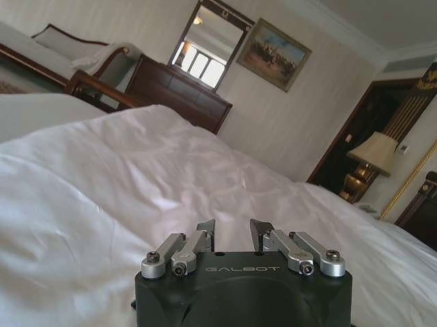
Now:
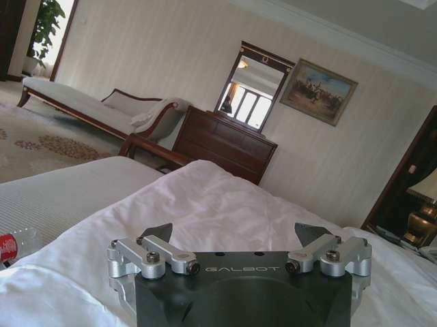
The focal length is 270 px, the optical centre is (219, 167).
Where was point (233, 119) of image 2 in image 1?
[187, 75]
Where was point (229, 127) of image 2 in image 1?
[184, 82]
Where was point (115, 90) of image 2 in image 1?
[49, 25]
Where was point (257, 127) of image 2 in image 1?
[212, 86]
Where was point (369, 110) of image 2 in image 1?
[318, 79]
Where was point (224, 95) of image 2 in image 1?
[179, 49]
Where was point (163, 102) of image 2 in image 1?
[111, 46]
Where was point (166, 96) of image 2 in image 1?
[114, 41]
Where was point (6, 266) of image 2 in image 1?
out of view
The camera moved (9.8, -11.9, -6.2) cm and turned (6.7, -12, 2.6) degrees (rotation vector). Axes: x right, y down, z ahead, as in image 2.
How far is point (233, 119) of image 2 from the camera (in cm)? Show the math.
Match in image 1: (187, 75)
Lens distortion: small
With the camera's turn undone = (187, 75) rotated by (-6.7, 12, -2.6) degrees = (241, 110)
Parallax in y = 110 − 119 = -9 px, too small to triangulate
Estimated depth ≈ 363.7 cm
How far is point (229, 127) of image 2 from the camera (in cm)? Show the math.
Match in image 1: (184, 82)
Lens distortion: small
With the camera's turn undone = (184, 82) rotated by (-6.7, 12, -2.6) degrees = (238, 116)
Parallax in y = 116 − 127 = -11 px
Pixels from centre = 116 − 167 = -51 px
Depth = (focal length × move down − pixels from centre × move ahead) ÷ parallax = (270 × (-11.9) − (-51) × (-6.2)) ÷ (-11) = (-3213 − 316.2) ÷ (-11) = -3529.2 ÷ (-11) = 320.8 cm
